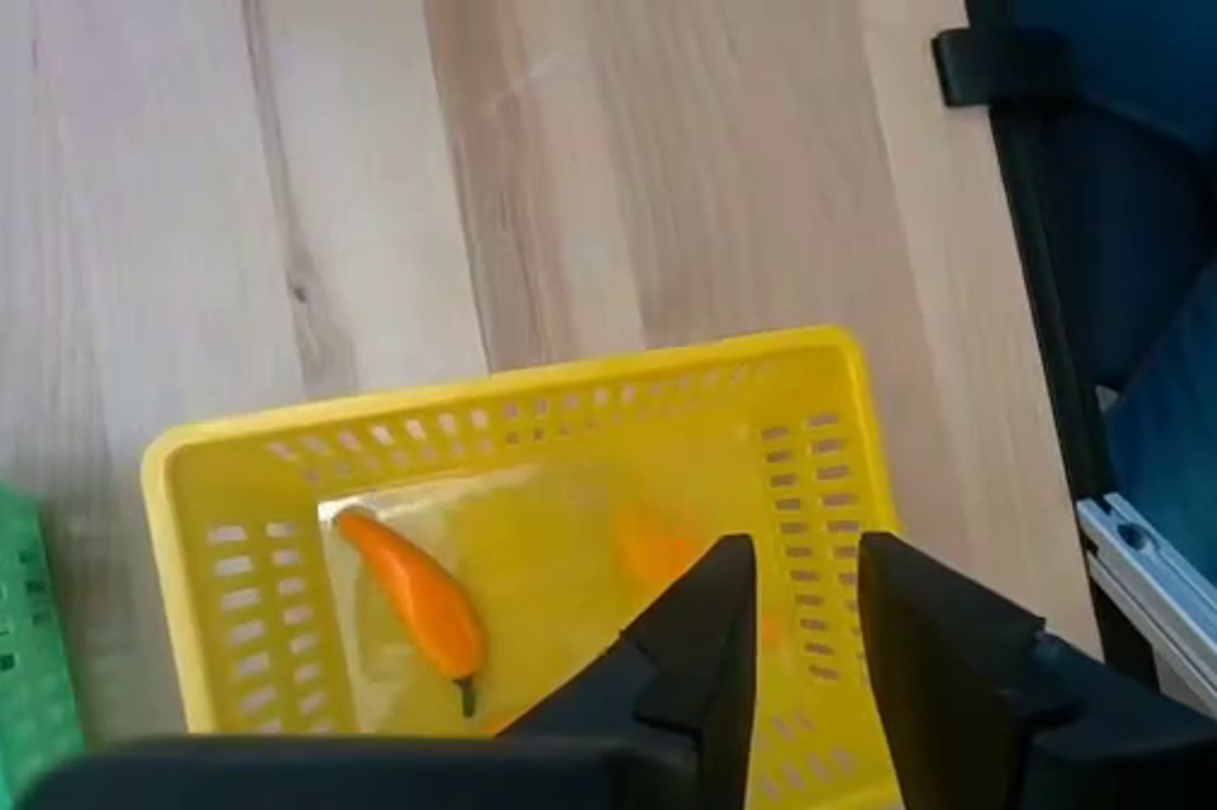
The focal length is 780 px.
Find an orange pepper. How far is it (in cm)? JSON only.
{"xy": [430, 603], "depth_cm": 20.1}
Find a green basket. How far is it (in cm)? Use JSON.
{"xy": [18, 722], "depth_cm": 14.8}
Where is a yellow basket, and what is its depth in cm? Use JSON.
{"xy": [731, 425], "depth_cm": 23.2}
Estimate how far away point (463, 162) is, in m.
0.221
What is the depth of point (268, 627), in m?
0.171
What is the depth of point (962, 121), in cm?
27.1
